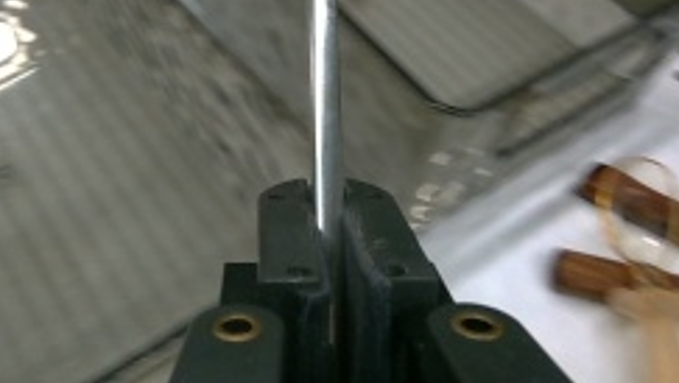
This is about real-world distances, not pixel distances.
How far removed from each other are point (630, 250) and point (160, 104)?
20.5cm

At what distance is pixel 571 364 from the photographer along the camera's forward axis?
0.224 m

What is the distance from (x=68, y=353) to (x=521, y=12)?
273mm

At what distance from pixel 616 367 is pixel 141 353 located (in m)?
0.167

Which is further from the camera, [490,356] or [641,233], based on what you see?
[641,233]

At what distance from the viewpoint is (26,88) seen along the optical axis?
264mm

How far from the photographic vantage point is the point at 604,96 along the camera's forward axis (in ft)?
0.849

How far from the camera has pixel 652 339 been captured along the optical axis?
0.216m

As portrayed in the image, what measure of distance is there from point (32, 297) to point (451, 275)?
15.6 cm

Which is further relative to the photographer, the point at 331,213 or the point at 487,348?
the point at 331,213

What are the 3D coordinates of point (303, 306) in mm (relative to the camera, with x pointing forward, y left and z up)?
(78, 5, -15)

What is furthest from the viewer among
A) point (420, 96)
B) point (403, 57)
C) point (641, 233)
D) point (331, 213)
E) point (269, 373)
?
point (403, 57)

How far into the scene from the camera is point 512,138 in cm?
22.6

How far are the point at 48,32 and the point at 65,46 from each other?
14 millimetres

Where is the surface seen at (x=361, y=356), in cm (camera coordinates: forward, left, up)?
(8.2, -0.3, -2.2)

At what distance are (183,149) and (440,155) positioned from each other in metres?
0.112

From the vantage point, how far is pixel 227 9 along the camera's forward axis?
0.911 ft

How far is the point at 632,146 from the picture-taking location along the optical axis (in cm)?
28.6

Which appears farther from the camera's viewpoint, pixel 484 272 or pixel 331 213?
pixel 484 272

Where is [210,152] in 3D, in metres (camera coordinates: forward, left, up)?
(0.248, 0.054, 0.016)

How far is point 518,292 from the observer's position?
0.780 ft

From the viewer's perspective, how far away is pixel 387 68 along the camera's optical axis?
7.60 inches

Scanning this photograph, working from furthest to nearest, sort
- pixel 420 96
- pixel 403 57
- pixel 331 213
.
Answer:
pixel 403 57
pixel 420 96
pixel 331 213
